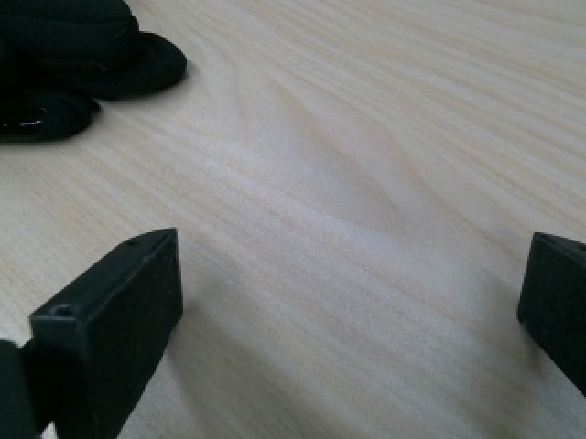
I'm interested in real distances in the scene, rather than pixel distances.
* **the point at column 271, row 381 to the point at column 500, row 28 dist:** 15.1 centimeters
* **viewer distance to the point at column 10, row 30:** 12.0 centimeters
* **the point at column 74, row 209 distance from lens:** 11.9 centimeters
* **the point at column 271, row 381 camera distance:** 9.5 centimeters
* **3D dist the point at column 376, row 317 to the point at column 88, row 96:** 11.7 centimeters
* **the point at column 39, row 269 or the point at column 88, row 96 nearer camera:** the point at column 39, row 269
